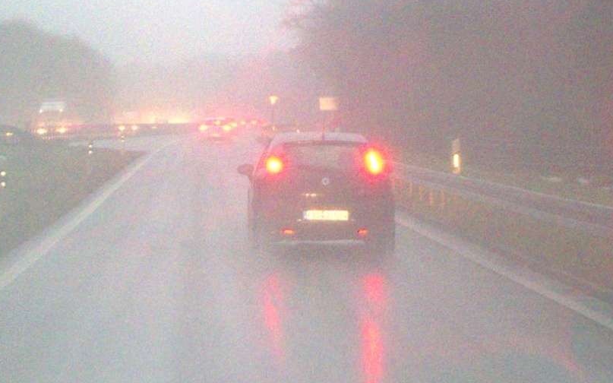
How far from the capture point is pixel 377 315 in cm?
2927

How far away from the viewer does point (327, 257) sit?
29.2 meters

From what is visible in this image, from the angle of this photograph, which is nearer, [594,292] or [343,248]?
[594,292]

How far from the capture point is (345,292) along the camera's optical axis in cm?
2919

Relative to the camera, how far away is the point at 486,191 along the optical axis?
133 ft

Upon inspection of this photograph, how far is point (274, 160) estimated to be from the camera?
96.1ft

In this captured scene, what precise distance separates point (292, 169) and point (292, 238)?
2.49 ft

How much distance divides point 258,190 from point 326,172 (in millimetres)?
798

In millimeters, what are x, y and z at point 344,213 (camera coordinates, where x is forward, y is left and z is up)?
(29202, -421, -245)

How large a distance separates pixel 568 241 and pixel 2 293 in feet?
32.0

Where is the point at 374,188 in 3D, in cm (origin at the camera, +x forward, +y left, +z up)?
(2928, -77, 4)

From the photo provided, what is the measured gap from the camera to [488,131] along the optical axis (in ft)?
133

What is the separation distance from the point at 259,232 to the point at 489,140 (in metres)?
11.9

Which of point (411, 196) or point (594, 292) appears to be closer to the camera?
point (594, 292)

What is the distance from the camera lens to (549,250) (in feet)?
98.6

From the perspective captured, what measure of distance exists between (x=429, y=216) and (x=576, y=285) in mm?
5066

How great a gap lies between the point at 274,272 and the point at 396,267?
1378mm

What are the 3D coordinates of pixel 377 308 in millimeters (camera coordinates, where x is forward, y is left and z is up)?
(29274, -801, -1301)

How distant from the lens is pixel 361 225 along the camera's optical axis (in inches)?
1148

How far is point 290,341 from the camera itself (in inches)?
1151

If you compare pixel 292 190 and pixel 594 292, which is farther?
pixel 292 190
